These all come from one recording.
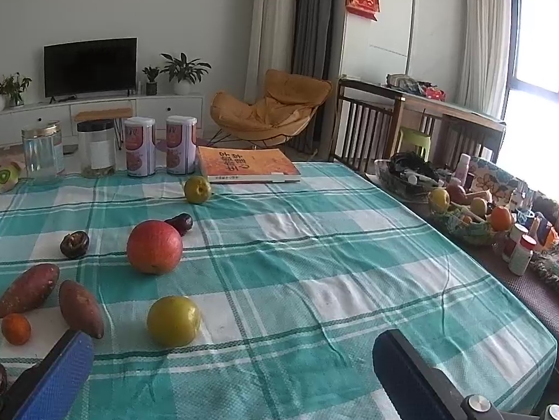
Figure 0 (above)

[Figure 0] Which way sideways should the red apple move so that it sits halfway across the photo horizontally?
Right.
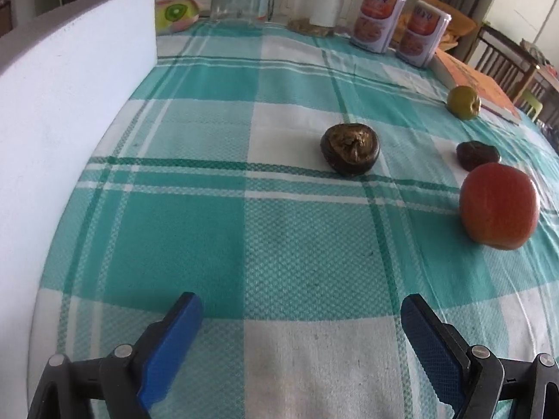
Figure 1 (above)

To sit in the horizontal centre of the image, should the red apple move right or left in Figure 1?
Left.
